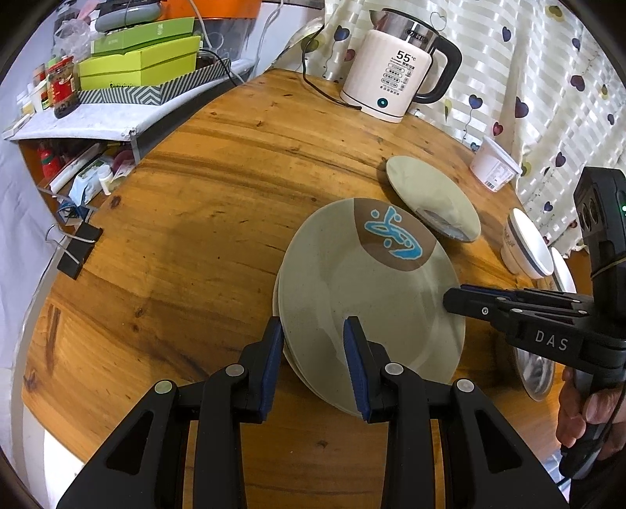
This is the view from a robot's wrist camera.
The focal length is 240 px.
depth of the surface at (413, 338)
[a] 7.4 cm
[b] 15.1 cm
b
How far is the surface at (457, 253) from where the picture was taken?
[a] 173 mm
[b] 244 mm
b
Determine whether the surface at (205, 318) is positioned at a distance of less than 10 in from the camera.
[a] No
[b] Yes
b
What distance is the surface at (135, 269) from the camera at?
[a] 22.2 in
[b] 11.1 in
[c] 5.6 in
c
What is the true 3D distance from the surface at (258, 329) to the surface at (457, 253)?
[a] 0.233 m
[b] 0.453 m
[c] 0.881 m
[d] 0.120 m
a
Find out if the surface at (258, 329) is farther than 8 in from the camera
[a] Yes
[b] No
b
